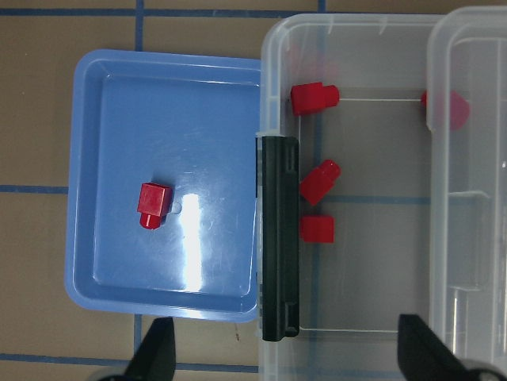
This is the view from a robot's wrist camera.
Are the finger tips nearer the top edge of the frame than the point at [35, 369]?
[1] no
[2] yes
2
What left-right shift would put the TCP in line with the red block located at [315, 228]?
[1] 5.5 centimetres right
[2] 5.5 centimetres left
1
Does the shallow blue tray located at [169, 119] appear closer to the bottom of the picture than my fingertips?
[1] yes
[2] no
2
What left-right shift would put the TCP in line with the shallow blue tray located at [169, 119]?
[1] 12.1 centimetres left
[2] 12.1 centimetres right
1
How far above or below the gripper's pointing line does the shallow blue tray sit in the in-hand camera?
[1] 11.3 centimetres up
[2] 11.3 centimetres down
1
